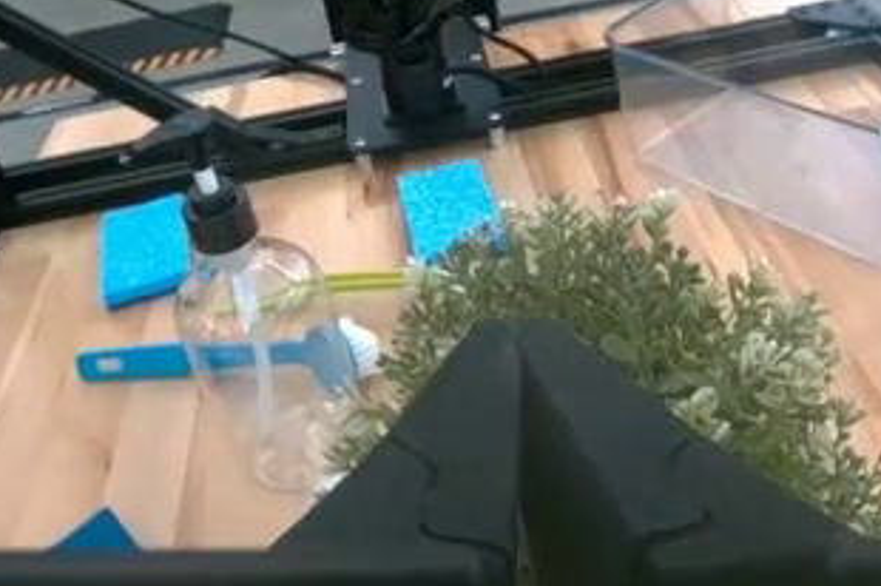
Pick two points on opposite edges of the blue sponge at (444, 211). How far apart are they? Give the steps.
Actual size ≈ 6.4 cm
Edge pixels: (407, 220), (496, 200)
Size in the image = √((496 − 407)² + (220 − 200)²) = 91 px
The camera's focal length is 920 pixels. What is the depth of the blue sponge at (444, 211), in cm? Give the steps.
Depth = focal length × actual size ÷ size in the image = 920 × 6.4 ÷ 91 = 64.7 cm
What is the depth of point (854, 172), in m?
0.51
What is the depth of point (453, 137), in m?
0.72
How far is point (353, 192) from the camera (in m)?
0.71
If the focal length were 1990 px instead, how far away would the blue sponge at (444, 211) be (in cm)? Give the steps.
Depth = focal length × actual size ÷ size in the image = 1990 × 6.4 ÷ 91 = 140.0 cm
